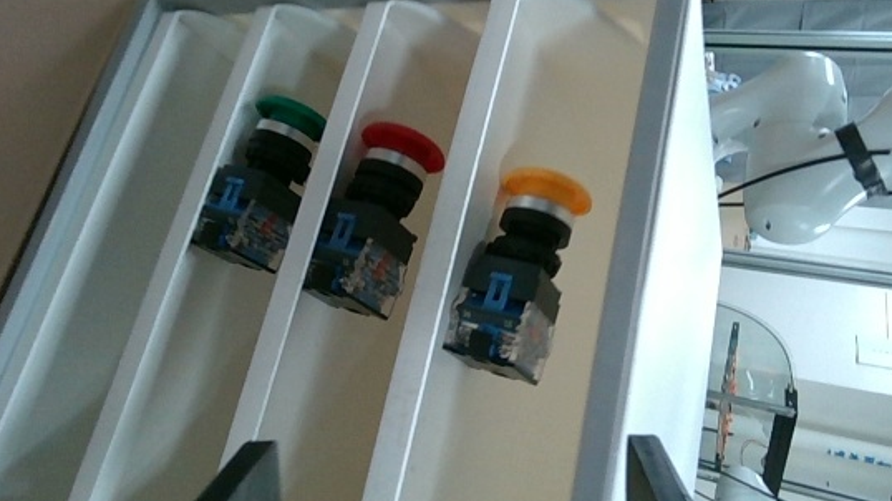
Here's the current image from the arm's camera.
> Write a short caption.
Three push buttons with green, red and orange caps sit in a divided tray.
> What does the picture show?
A divided tray holds three colored push-button switches, with white robotic equipment in the background at the right.
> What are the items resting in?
A tray with white dividers
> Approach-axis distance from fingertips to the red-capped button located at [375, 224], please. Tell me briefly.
Around 9.3 cm forward.
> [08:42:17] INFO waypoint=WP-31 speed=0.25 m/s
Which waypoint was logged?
The logged waypoint is WP-31.
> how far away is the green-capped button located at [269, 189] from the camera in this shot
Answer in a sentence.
That's 28.6 cm.
